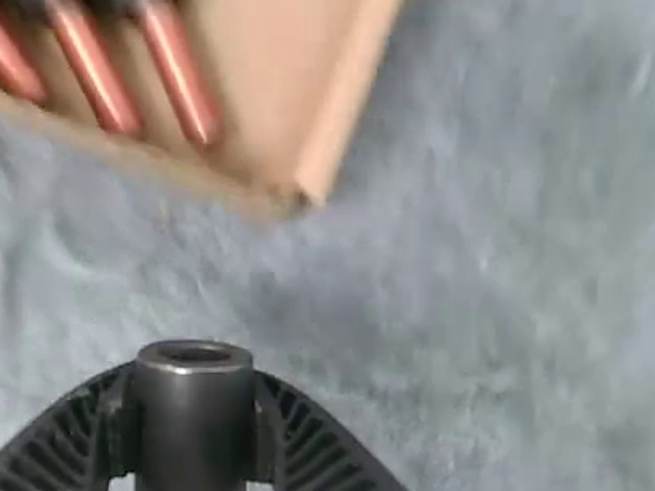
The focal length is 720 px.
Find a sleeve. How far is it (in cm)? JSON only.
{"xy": [194, 485], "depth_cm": 10.9}
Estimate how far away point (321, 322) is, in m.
0.16
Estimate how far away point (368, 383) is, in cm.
15.7
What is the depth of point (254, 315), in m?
0.16
